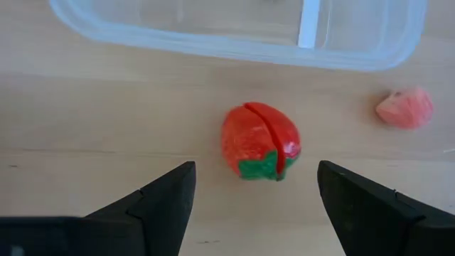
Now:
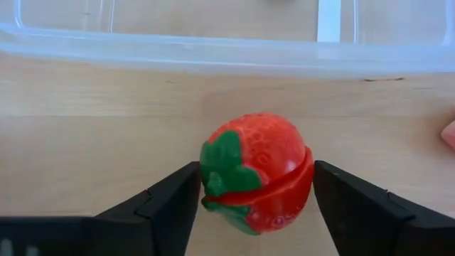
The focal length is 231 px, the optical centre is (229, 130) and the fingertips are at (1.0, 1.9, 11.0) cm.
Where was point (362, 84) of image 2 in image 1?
[326, 71]
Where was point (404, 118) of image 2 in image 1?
[352, 96]
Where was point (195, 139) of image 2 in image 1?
[201, 104]
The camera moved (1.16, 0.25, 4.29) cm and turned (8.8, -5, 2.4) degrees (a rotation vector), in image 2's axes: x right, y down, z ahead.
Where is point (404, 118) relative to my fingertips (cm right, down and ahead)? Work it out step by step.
Same point in image 1: (352, 96)
Lens distortion: small
Corrected for the turn = (352, 96) rotated by (-8.8, 5, -2.4) degrees = (377, 125)
Shift in x = 377 - 404 = -27 px
Pixels from centre = 377 - 229 = 148 px
Depth = (focal length * move right - pixels from centre * move ahead) / shift = (231 * 1.16 - 148 * 4.29) / (-27) = (267.96 - 634.92) / (-27) = -366.96 / (-27) = 13.6 cm
Right of the camera = (x - centre x) * depth / focal length = (404 - 229) * 13.6 / 231 = 10.3 cm
Down from the camera = (y - centre y) * depth / focal length = (118 - 130) * 13.6 / 231 = -0.7 cm
From the fingertips = (right, down, depth) - fingertips = (10.3, -0.7, 13.6) - (1.0, 1.9, 11.0) = (9.3, -2.6, 2.6) cm
Between the fingers? no
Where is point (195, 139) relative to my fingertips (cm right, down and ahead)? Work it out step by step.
Same point in image 1: (201, 104)
Lens distortion: small
Corrected for the turn = (201, 104) rotated by (-8.8, 5, -2.4) degrees = (221, 140)
Shift in x = 221 - 195 = 26 px
Pixels from centre = 221 - 229 = -8 px
Depth = (focal length * move right - pixels from centre * move ahead) / shift = (231 * 1.16 - (-8) * 4.29) / 26 = (267.96 - (-34.32)) / 26 = 302.28 / 26 = 11.6 cm
Right of the camera = (x - centre x) * depth / focal length = (195 - 229) * 11.6 / 231 = -1.7 cm
Down from the camera = (y - centre y) * depth / focal length = (139 - 130) * 11.6 / 231 = 0.5 cm
From the fingertips = (right, down, depth) - fingertips = (-1.7, 0.5, 11.6) - (1.0, 1.9, 11.0) = (-2.7, -1.4, 0.6) cm
Between the fingers? maybe
